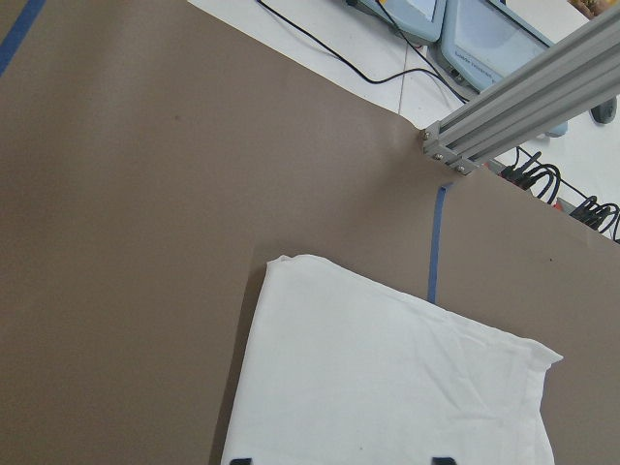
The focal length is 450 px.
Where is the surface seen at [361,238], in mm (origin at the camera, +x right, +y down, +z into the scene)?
(47, 3, 417)

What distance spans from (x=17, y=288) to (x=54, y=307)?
0.079 feet

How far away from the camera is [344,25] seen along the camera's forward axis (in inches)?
25.46

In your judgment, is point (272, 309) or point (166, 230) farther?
point (272, 309)

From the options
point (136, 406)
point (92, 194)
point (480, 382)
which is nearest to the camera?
point (136, 406)

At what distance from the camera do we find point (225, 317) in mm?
334

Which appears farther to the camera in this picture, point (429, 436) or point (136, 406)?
point (429, 436)

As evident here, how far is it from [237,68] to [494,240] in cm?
33.0

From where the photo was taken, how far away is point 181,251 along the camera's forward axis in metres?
0.33

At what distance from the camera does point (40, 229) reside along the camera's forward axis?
0.29 metres

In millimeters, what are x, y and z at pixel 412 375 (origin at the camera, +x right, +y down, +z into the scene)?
(90, 124, 400)

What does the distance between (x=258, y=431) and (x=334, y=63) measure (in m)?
0.48

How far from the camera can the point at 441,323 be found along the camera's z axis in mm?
434

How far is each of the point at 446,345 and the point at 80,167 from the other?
13.62 inches

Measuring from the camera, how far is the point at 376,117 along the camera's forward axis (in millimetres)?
470

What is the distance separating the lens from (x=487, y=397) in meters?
0.43

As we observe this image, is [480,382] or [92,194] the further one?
[480,382]

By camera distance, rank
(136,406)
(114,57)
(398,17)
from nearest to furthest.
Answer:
(136,406) < (114,57) < (398,17)

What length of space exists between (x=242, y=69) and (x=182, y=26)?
0.06 metres

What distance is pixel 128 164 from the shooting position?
1.086ft

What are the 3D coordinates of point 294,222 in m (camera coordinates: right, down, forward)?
(-0.013, -0.011, 0.387)

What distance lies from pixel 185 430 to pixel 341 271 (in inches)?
6.90

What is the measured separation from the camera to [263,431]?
0.32 m
